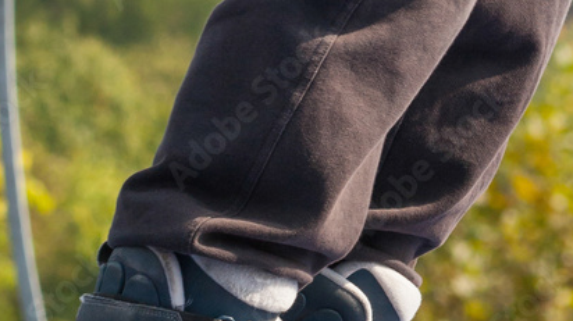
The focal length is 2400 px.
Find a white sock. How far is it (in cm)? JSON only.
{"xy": [251, 284], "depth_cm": 182.7}
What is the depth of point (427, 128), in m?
1.957
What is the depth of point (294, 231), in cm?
180.4
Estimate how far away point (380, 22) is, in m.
1.797
